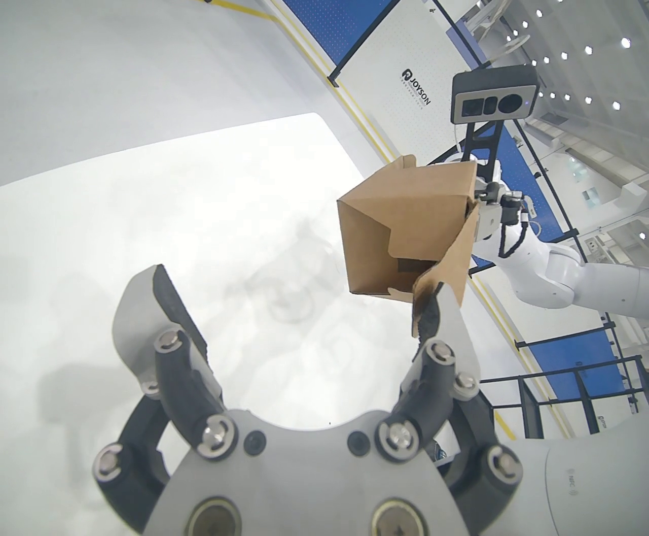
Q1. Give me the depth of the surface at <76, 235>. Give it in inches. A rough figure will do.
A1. 8 in.

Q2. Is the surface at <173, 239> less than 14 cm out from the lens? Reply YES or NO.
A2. NO.

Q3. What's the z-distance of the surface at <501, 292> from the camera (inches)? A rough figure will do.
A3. 121 in.

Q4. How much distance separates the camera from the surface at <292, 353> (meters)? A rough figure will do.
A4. 0.31 m.

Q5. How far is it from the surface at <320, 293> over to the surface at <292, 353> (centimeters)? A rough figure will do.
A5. 11 cm.

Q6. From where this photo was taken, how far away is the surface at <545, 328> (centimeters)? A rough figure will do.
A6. 294 cm.

